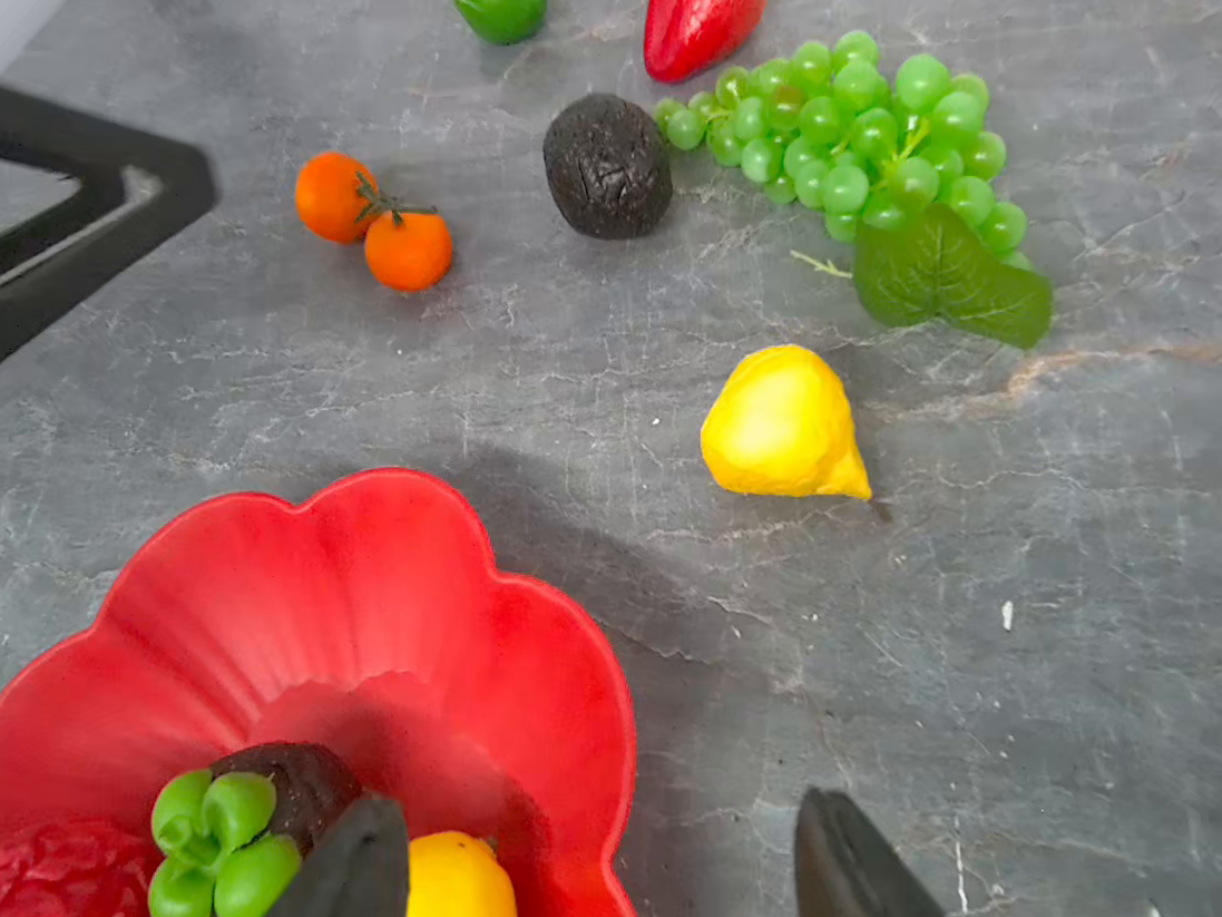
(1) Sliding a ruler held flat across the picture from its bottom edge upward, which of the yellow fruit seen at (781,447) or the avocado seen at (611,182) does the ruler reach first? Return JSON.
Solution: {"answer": "the yellow fruit"}
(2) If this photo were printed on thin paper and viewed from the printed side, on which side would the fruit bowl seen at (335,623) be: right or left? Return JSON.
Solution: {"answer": "left"}
